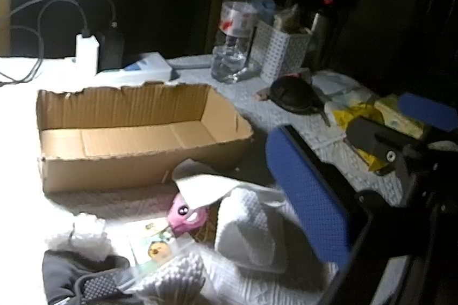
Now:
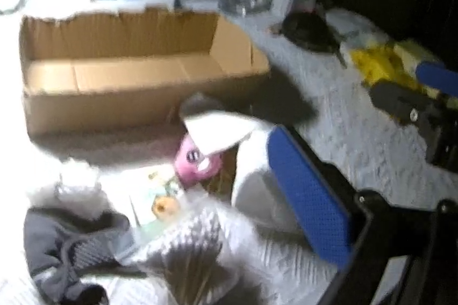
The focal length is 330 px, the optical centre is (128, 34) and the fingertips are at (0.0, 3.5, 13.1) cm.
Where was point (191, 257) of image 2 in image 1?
[179, 289]
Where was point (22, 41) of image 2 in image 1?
[37, 112]
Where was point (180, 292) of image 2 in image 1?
out of view
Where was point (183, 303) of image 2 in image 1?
out of view
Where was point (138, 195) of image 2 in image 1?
[137, 242]
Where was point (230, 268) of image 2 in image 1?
[213, 300]
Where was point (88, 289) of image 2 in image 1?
out of view
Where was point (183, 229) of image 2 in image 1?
[173, 267]
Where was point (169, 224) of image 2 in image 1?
[161, 264]
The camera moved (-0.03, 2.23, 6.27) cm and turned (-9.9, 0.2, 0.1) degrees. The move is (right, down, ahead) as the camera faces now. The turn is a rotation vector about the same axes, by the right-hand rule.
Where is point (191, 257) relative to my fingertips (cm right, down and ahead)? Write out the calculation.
Same point in image 1: (179, 289)
Lens distortion: too large to triangulate
Depth ≈ 17.8 cm
Right of the camera ≈ 4.1 cm
Down from the camera ≈ 14.7 cm
Offset = (right, down, depth) − fingertips = (4.1, 14.7, 17.8) − (0.0, 3.5, 13.1) = (4.1, 11.2, 4.7) cm
Between the fingers? no
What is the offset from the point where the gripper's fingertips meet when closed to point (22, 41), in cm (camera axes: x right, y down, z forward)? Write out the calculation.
Same point in image 1: (37, 112)
Lens distortion: small
Corrected for the turn = (37, 112) rotated by (9.9, -0.2, -0.1) degrees = (38, 54)
Disparity in x = 38 − 22 = 16 px
Pixels from centre = 38 − 128 = -90 px
Depth = (focal length × move right − pixels from centre × move ahead) ÷ disparity = (330 × (-0.03) − (-90) × 6.27) ÷ 16 = (-9.9 − (-564.3)) ÷ 16 = 554.4 ÷ 16 = 34.6 cm
Right of the camera ≈ -11.6 cm
Down from the camera ≈ 0.7 cm
Offset = (right, down, depth) − fingertips = (-11.6, 0.7, 34.6) − (0.0, 3.5, 13.1) = (-11.6, -2.8, 21.5) cm
Between the fingers? no
